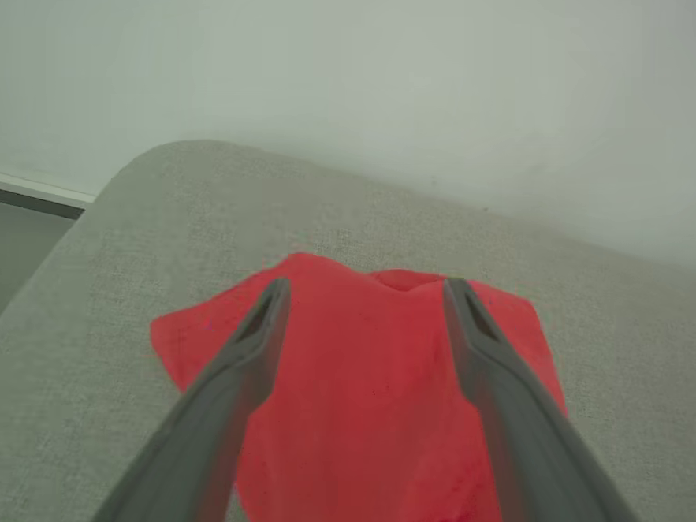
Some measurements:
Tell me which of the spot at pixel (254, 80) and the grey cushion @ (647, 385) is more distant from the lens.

the spot at pixel (254, 80)

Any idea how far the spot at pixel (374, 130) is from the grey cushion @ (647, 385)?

about 35.3 cm

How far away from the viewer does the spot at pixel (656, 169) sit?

about 43.0 cm

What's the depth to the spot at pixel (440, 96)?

about 38.8 cm

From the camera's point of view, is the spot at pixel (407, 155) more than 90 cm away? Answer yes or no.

no

